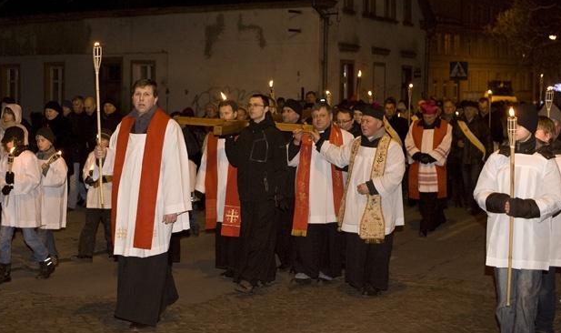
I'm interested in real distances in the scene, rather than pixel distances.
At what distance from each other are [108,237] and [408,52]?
2254 cm

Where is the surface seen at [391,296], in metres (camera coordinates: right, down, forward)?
(1.10, 1.28, 9.83)

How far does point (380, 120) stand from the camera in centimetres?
995

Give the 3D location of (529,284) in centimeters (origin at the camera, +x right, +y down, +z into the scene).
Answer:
(175, 83, 698)

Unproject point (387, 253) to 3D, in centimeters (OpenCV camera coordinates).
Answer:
(108, 87, 997)

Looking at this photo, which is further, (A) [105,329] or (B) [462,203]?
(B) [462,203]

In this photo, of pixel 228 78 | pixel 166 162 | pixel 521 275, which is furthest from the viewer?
pixel 228 78

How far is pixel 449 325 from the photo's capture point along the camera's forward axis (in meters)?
8.60

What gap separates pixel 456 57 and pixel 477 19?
651 cm

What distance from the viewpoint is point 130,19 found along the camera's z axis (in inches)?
1155

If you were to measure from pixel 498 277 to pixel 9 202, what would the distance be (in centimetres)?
519

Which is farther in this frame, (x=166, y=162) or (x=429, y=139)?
(x=429, y=139)

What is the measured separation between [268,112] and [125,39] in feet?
65.9

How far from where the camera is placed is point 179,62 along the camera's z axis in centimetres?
2842

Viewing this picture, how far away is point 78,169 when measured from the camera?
16.5 metres

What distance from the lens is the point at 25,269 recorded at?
11011mm

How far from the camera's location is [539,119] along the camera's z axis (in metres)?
7.48

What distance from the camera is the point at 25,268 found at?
11050 mm

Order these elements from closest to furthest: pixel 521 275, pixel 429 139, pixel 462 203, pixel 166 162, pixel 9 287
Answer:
pixel 521 275 → pixel 166 162 → pixel 9 287 → pixel 429 139 → pixel 462 203

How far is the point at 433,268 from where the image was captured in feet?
37.7

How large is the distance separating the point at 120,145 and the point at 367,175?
2712 millimetres

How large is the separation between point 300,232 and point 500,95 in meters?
27.5

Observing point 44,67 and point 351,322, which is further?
point 44,67
